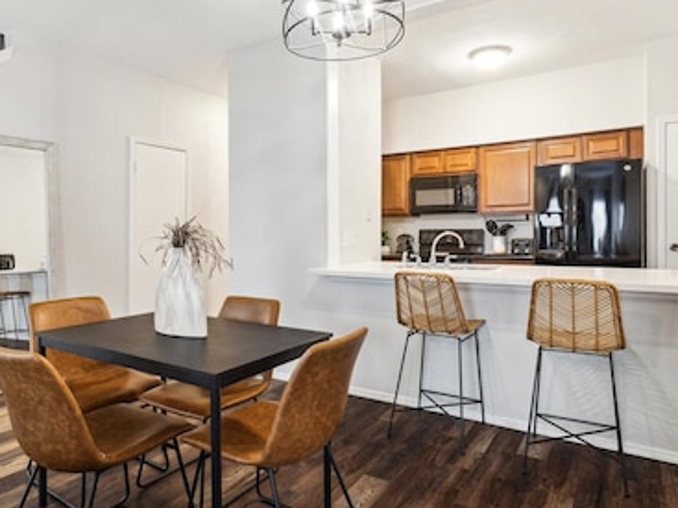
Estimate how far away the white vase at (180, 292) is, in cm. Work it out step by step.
Endpoints: (181, 247), (180, 337)
Actual size ≈ 39.0 cm
Apparent size = √((181 - 180)² + (337 - 247)²) = 90 px
Focal length ≈ 500 px
Distance = focal length · actual size / apparent size = 500 · 39.0 / 90 = 216.7 cm
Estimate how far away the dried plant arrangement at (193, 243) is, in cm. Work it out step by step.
Endpoints: (158, 236), (232, 266)
Actual size ≈ 36.0 cm
Apparent size = √((232 - 158)² + (266 - 236)²) = 80 px
Distance = focal length · actual size / apparent size = 500 · 36.0 / 80 = 225.0 cm
